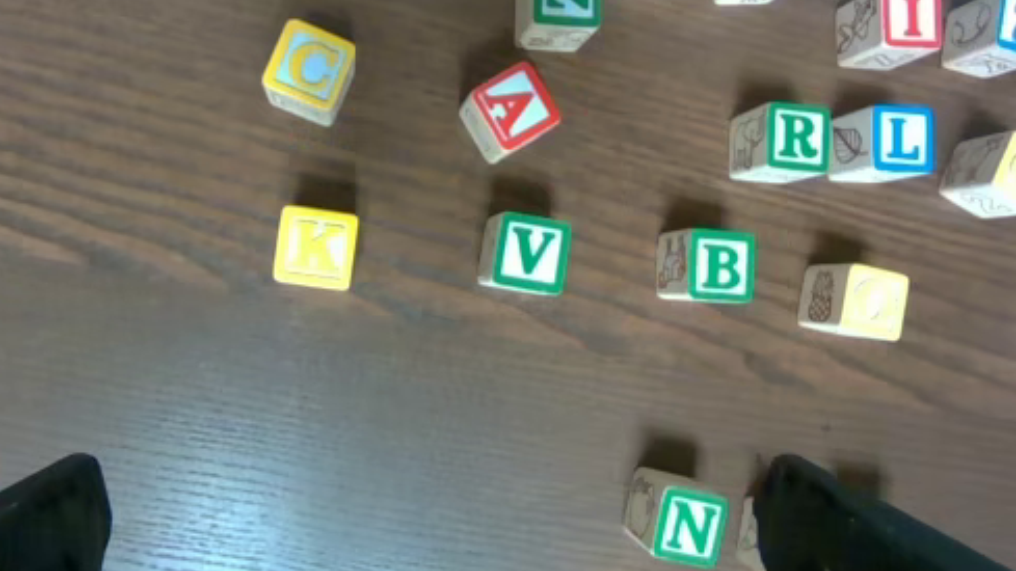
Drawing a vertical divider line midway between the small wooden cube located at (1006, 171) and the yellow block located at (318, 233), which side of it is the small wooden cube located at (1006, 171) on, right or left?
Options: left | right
right
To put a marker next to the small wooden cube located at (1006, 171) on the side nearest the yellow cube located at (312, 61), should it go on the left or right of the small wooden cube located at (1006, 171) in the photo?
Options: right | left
left
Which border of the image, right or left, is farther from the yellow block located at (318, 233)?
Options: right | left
right
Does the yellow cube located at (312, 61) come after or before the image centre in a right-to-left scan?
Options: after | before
after
